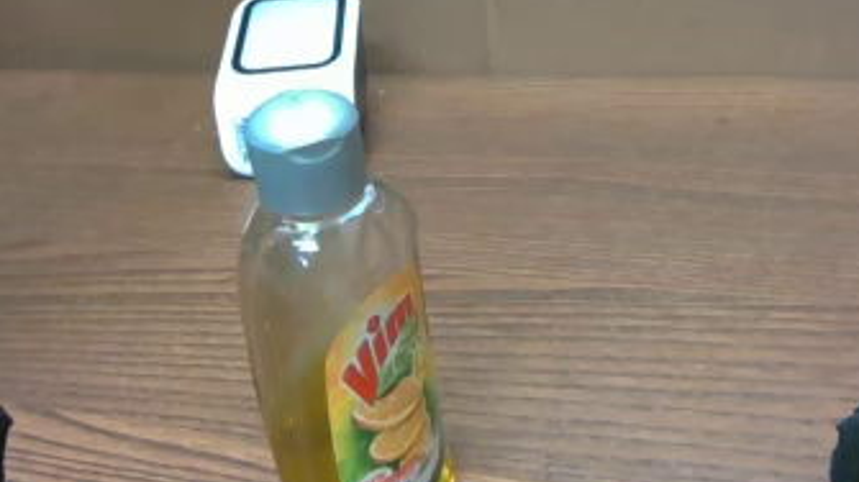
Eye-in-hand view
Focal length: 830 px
Compared with the jaws, the bottle is off to the left.
Only counting the approach direction, the bottle is forward of the fingertip plane by one hundred twelve millimetres.
